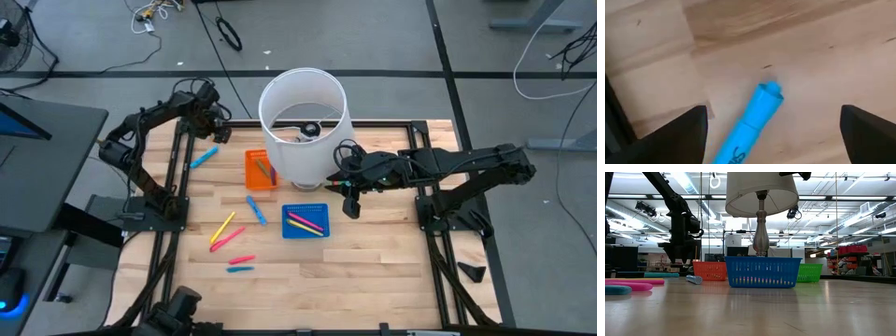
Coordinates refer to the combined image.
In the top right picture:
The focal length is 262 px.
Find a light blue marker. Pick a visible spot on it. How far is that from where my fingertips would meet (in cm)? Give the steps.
Where the fingertips would meet: at (777, 119), depth ≈ 11.0 cm
Light blue marker: at (735, 156), depth ≈ 15.6 cm
Ahead = object depth − fingertip depth = 15.6 − 11.0 = 4.6 cm
Right of the fingertips ≈ -2.1 cm
Down from the fingertips ≈ 3.0 cm
Straight-line distance = √(ahead² + right² + down²) = √(4.6² + (-2.1)² + 3.0²) = 5.9 cm
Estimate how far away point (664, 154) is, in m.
0.07
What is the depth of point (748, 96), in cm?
16.3
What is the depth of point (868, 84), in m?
0.16
